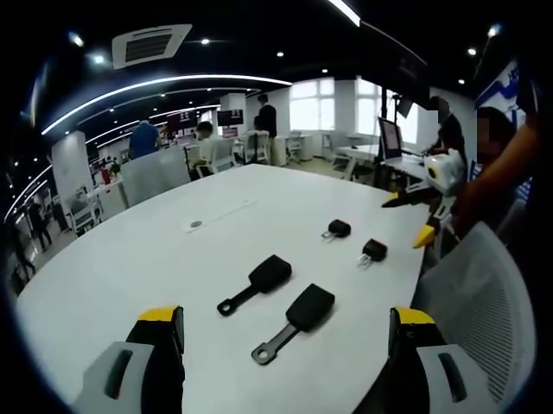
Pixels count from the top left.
**Question:** what is distance of point 272,157 to the camera
No need to be exact.
**Answer:** 3601 millimeters

**Question:** Find which of point 235,241 and point 416,304 lies farther from the camera.
**Answer:** Point 235,241

**Question:** So is point 319,310 further from the camera than 400 millimeters, would you say? Reply YES or NO.
**Answer:** NO

**Question:** Which of these is closer to the viewer: point 228,191 or point 200,220?
**Answer:** Point 200,220

**Question:** Tell me the distance from the viewpoint to point 234,292. No need to be exact.
**Answer:** 310 millimeters

**Question:** What's the distance between point 228,191 and point 272,157? No need to be exact.
**Answer:** 3047 millimeters

**Question:** Please determine how far apart point 234,292 and point 235,241 are. No need to be exact.
**Answer:** 164 millimeters

